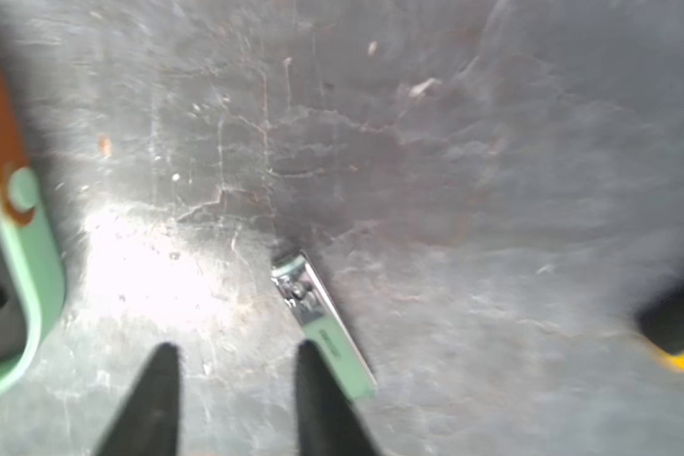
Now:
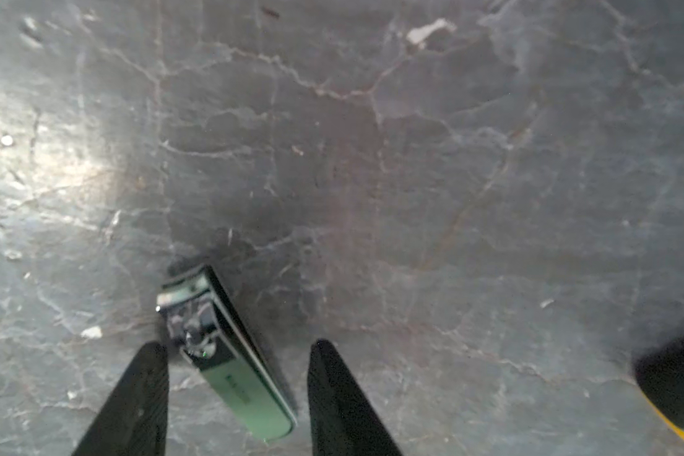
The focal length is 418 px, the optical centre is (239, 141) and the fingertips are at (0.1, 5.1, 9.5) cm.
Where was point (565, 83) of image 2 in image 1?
[518, 108]
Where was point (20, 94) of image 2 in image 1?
[185, 148]
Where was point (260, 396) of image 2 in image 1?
[347, 352]
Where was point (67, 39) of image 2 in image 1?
[213, 113]
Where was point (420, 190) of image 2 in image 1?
[438, 188]
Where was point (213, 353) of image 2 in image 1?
[311, 308]
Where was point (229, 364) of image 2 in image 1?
[323, 320]
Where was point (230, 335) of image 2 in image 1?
[322, 298]
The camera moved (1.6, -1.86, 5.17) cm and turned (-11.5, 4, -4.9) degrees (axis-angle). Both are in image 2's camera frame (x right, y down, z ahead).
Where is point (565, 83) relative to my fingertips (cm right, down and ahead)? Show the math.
Same point in image 1: (518, 108)
Lens distortion: small
Corrected for the turn = (518, 108) rotated by (11.5, -4, 4.9) degrees = (490, 47)
Disparity in x = 490 - 565 = -75 px
Pixels from centre = 490 - 239 = 251 px
Depth = (focal length · move right - pixels from centre · move ahead) / disparity = (418 · 1.6 - 251 · 5.17) / (-75) = (668.8 - 1297.67) / (-75) = -628.87 / (-75) = 8.4 cm
Right of the camera = (x - centre x) · depth / focal length = (565 - 239) · 8.4 / 418 = 6.6 cm
Down from the camera = (y - centre y) · depth / focal length = (83 - 141) · 8.4 / 418 = -1.2 cm
Offset = (right, down, depth) - fingertips = (6.6, -1.2, 8.4) - (0.1, 5.1, 9.5) = (6.5, -6.3, -1.1) cm
Between the fingers? no
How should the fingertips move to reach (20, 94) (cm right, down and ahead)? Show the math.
Same point in image 1: (185, 148)
Lens distortion: small
Corrected for the turn = (185, 148) rotated by (11.5, -4, 4.9) degrees = (157, 57)
Disparity in x = 157 - 20 = 137 px
Pixels from centre = 157 - 239 = -82 px
Depth = (focal length · move right - pixels from centre · move ahead) / disparity = (418 · 1.6 - (-82) · 5.17) / 137 = (668.8 - (-423.94)) / 137 = 1092.74 / 137 = 8.0 cm
Right of the camera = (x - centre x) · depth / focal length = (20 - 239) · 8.0 / 418 = -4.2 cm
Down from the camera = (y - centre y) · depth / focal length = (94 - 141) · 8.0 / 418 = -0.9 cm
Offset = (right, down, depth) - fingertips = (-4.2, -0.9, 8.0) - (0.1, 5.1, 9.5) = (-4.3, -6.0, -1.5) cm
Between the fingers? no
